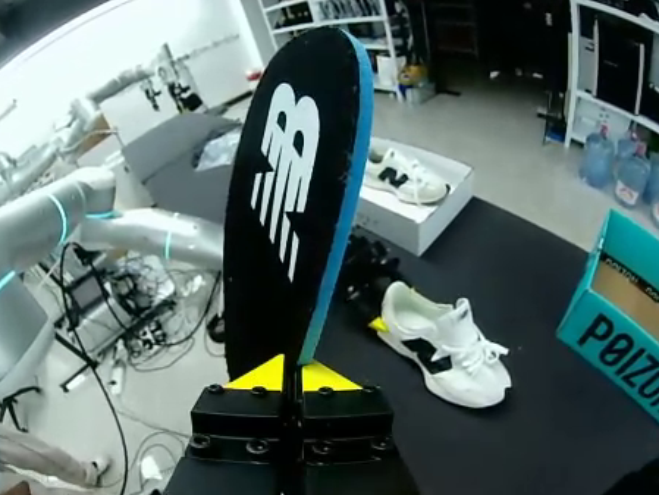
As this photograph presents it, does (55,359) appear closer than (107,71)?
Yes

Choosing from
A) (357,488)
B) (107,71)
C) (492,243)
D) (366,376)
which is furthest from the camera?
(107,71)

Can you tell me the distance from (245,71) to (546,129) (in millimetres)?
4574

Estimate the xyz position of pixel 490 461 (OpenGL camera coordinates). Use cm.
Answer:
(28.2, -35.2, -37.5)

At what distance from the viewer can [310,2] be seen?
10.568ft

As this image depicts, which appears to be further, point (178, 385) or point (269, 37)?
point (269, 37)

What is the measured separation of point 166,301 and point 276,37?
15.742 ft

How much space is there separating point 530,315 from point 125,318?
2009 millimetres

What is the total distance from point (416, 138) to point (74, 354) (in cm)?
344.5

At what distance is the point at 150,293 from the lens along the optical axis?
181.9 centimetres

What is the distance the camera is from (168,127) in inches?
85.24

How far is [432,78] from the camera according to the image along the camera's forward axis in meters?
3.31

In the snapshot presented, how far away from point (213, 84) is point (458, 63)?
4159mm

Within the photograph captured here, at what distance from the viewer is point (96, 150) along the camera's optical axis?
3.25 m

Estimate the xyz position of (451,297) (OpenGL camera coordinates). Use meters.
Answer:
(0.263, -0.106, -0.625)

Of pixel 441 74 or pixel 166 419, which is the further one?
pixel 441 74

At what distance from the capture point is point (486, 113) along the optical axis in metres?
2.89

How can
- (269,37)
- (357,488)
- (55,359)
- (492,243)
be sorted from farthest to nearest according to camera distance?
(269,37)
(55,359)
(492,243)
(357,488)

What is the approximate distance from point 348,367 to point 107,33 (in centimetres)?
483.7

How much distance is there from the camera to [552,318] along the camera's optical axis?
523mm

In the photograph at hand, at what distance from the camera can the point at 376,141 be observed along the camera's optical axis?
97.8 cm

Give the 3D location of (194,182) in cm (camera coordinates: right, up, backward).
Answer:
(-59.3, 28.9, -126.5)

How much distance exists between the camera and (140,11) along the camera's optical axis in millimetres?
2819
